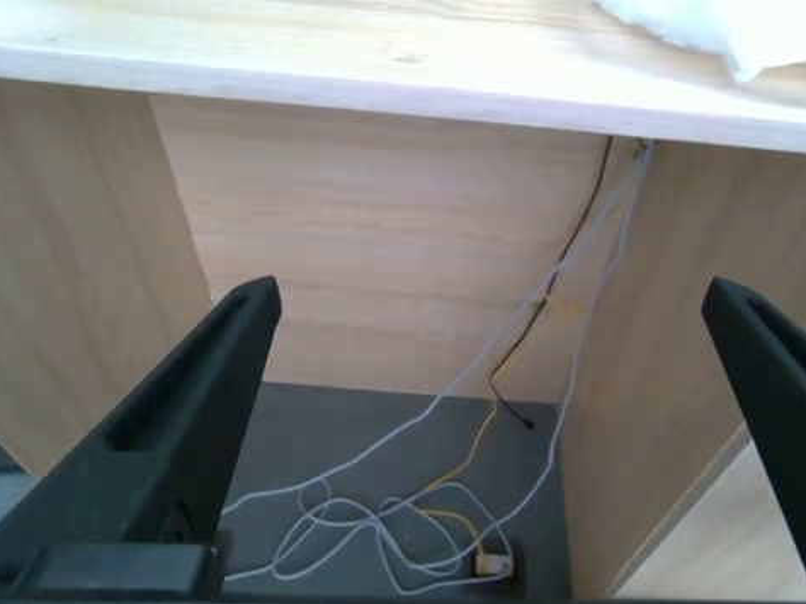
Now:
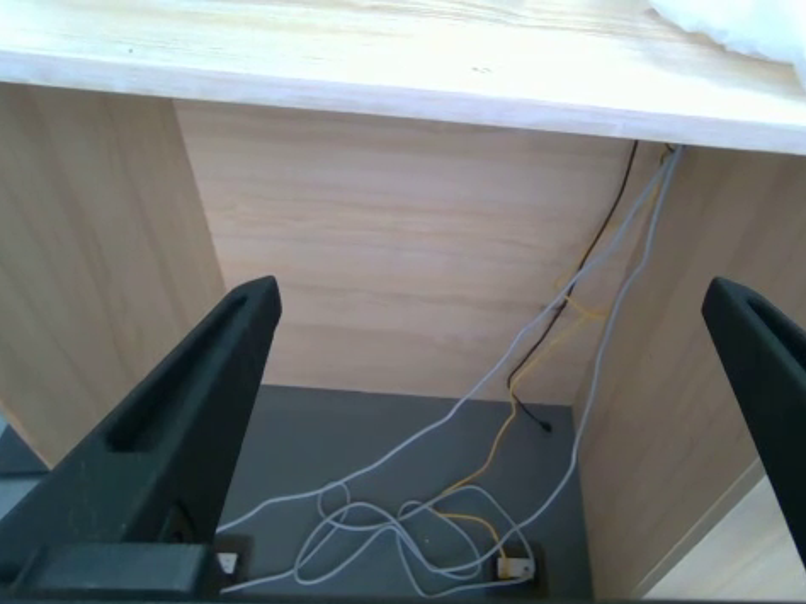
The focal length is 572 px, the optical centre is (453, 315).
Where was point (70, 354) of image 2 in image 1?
[37, 347]
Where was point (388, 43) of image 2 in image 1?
[319, 34]
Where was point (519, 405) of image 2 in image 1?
[501, 402]
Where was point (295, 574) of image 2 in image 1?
[273, 569]
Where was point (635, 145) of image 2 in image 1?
[609, 141]
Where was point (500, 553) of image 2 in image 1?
[479, 550]
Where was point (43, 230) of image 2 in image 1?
[8, 223]
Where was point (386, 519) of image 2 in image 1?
[366, 515]
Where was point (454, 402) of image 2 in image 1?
[432, 398]
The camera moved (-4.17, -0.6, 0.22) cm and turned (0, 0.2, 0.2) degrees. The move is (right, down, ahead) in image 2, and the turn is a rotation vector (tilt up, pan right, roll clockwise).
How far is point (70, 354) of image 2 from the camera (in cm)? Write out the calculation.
Same point in image 1: (37, 347)
Lens distortion: small
Corrected for the turn = (37, 347) rotated by (0, -0.2, -0.2) degrees = (34, 349)
Disparity in x = 34 - 70 = -36 px
Pixels from centre = 34 - 453 = -419 px
Depth = (focal length * move right - pixels from centre * move ahead) / disparity = (572 * (-4.17) - (-419) * 0.22) / (-36) = (-2385.24 - (-92.18)) / (-36) = -2293.06 / (-36) = 63.7 cm
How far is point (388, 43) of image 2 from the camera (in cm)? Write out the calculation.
Same point in image 1: (319, 34)
Lens distortion: small
Corrected for the turn = (319, 34) rotated by (0, -0.2, -0.2) degrees = (316, 34)
Disparity in x = 316 - 388 = -72 px
Pixels from centre = 316 - 453 = -137 px
Depth = (focal length * move right - pixels from centre * move ahead) / disparity = (572 * (-4.17) - (-137) * 0.22) / (-72) = (-2385.24 - (-30.14)) / (-72) = -2355.1 / (-72) = 32.7 cm
